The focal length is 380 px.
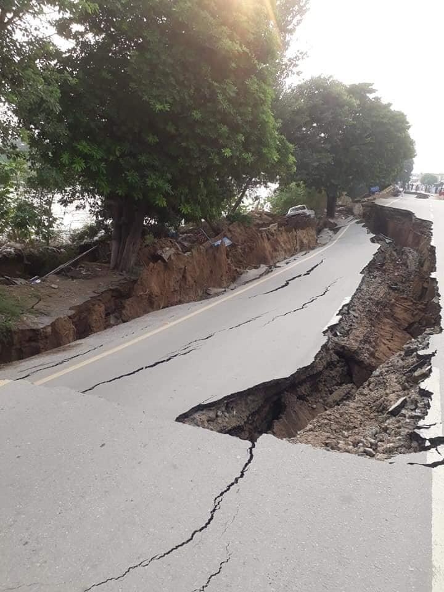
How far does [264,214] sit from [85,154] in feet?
49.8

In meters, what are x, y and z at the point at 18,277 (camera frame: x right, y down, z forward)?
(-6.12, -0.57, 11.40)

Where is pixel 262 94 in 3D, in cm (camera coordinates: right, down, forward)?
(95, -471, 888)

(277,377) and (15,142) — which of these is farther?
(15,142)

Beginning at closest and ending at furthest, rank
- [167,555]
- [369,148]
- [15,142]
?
[167,555] < [15,142] < [369,148]

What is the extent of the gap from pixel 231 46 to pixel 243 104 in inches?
48.3

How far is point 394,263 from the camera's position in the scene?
13.1 metres

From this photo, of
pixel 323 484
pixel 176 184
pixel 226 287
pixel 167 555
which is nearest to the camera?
pixel 167 555

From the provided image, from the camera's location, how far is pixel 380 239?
16.7 m

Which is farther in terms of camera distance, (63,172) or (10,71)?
(63,172)

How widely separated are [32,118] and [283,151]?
7.46 metres

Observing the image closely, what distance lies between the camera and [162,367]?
195 inches

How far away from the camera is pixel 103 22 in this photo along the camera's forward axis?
26.6ft

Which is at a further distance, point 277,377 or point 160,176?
point 160,176

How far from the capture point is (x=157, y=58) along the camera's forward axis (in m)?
7.64

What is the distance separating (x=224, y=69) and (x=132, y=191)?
3.44m

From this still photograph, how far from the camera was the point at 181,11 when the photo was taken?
7.34m

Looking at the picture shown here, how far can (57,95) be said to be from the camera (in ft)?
21.1

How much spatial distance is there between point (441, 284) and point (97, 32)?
9385 millimetres

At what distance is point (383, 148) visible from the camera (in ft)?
72.0

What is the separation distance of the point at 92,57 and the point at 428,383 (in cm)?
905

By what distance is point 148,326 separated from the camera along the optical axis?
7.16 meters

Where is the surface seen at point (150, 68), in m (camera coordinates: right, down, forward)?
(-1.44, -4.60, 7.66)
